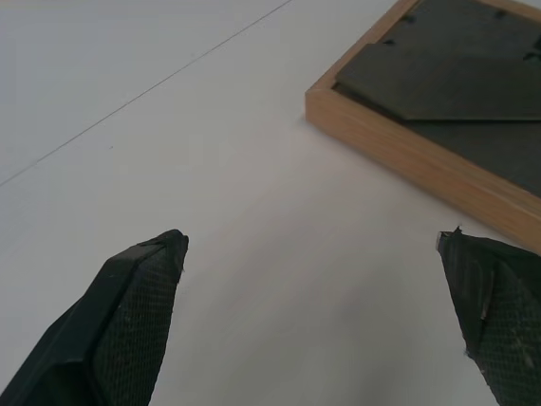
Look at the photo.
Relative to the camera, point (x=419, y=99) sits at a depth of 170mm.
Out of point (x=366, y=232) and point (x=488, y=14), the one further from the camera is point (x=488, y=14).
The estimated depth of point (x=463, y=111) from the camera is 163mm.
The vector from point (x=494, y=151) to point (x=419, y=99) has a length of 40mm.
Point (x=523, y=45) is at a depth of 186mm.
Looking through the camera, point (x=375, y=82) is about 178mm away.
The straight-line distance between point (x=463, y=111) and point (x=375, y=82) is 42mm.
